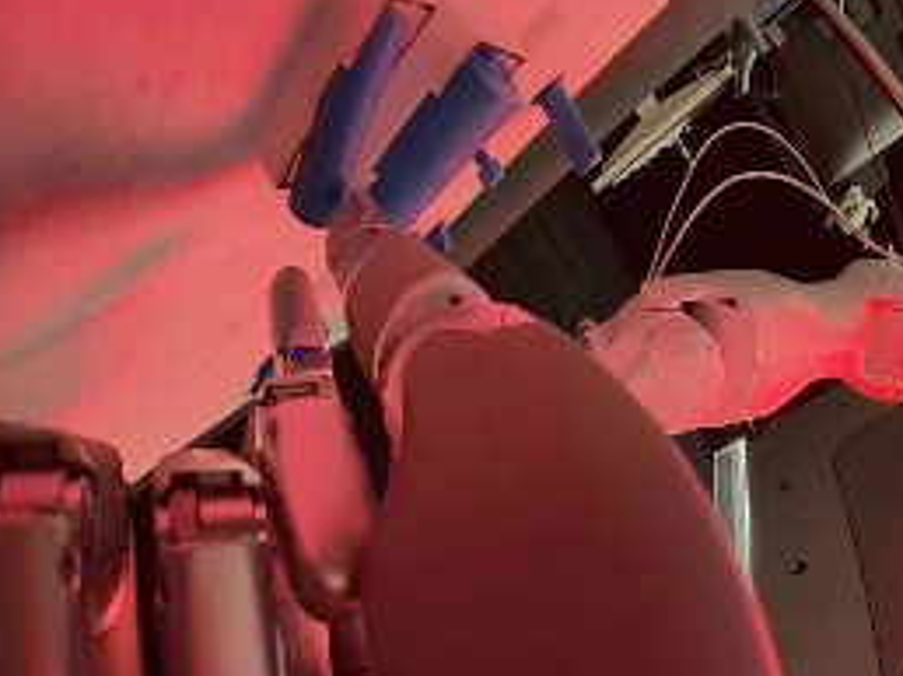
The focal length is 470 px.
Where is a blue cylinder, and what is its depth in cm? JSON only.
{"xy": [477, 99], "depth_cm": 12.3}
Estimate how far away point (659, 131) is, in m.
1.193
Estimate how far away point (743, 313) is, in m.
0.344
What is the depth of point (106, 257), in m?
0.110
